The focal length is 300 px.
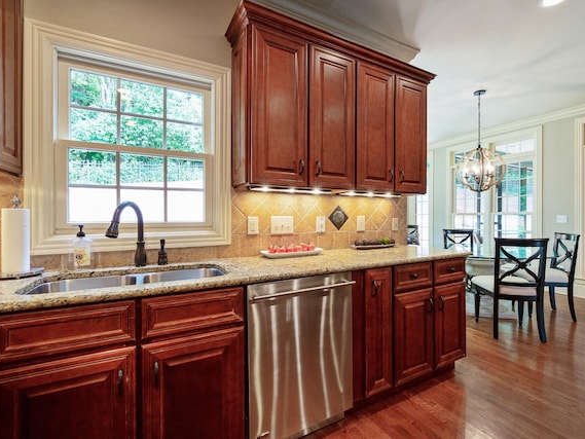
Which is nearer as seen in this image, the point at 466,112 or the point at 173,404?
the point at 173,404

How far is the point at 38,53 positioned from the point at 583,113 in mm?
6134

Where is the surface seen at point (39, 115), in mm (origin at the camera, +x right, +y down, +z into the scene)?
(-1351, -557, 1662)

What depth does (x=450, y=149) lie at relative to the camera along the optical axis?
602 cm

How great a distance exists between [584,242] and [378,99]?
424 cm

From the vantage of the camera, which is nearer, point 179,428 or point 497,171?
point 179,428

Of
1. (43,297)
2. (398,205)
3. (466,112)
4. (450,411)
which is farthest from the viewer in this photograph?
(466,112)

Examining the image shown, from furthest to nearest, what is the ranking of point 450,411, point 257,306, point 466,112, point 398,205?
point 466,112
point 398,205
point 450,411
point 257,306

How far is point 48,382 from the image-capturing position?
3.67 feet

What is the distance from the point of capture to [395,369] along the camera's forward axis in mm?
1901

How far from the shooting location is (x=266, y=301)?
1479mm

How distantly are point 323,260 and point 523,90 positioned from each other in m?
3.83

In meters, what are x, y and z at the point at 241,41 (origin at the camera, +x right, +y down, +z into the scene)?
(-0.33, -1.15, 1.95)

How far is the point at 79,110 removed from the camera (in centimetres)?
184

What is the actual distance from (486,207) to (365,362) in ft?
16.2

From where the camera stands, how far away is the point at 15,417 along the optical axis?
1.09 meters

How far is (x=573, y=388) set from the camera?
1.97 m

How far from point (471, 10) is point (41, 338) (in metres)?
3.31

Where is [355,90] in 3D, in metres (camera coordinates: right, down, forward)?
(0.47, -0.96, 2.20)

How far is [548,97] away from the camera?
3.86 m

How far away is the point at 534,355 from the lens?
245 cm

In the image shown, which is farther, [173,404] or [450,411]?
[450,411]

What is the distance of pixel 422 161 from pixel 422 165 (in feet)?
0.09
